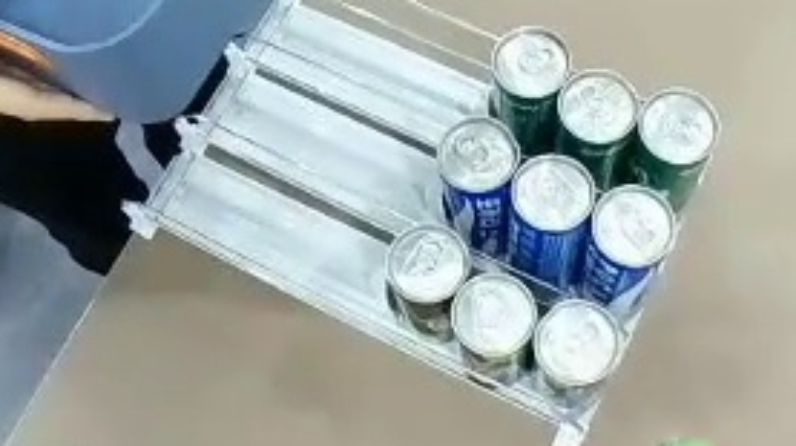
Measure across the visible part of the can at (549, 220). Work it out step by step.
Physical span ≈ 4.6 cm
Endpoints: (514, 213), (587, 228)
Span in pixels = √((587 - 514)² + (228 - 213)²) = 75 px
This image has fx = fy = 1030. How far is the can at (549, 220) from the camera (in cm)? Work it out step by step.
Distance = focal length × physical span / span in pixels = 1030 × 4.6 / 75 = 63.2 cm
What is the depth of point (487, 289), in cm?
62.2
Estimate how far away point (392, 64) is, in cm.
82.4
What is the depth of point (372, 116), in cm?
80.9
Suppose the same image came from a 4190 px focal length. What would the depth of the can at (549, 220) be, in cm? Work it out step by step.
Distance = focal length × physical span / span in pixels = 4190 × 4.6 / 75 = 257.0 cm
